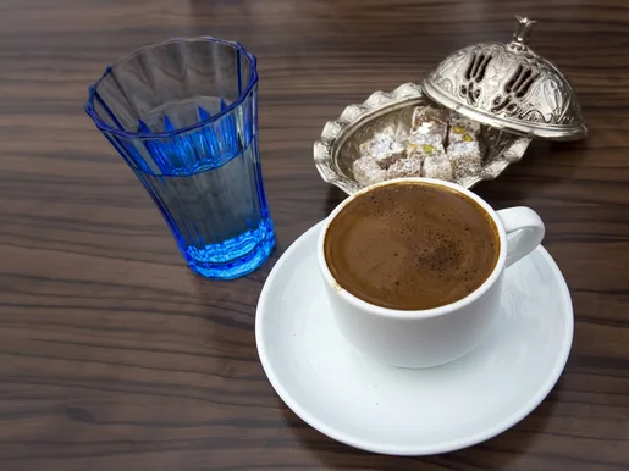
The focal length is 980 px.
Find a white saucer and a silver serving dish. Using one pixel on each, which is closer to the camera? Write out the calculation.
White saucer: at (412, 393), depth ≈ 36.9 cm
Silver serving dish: at (473, 95), depth ≈ 47.4 cm
Compare the depths: 36.9 < 47.4
Closer: white saucer
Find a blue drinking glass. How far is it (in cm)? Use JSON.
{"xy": [193, 145], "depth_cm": 39.5}
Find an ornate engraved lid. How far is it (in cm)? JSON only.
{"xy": [508, 89], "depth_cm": 47.2}
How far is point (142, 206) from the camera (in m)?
0.455
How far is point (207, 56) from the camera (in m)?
0.430
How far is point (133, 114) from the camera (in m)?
0.428
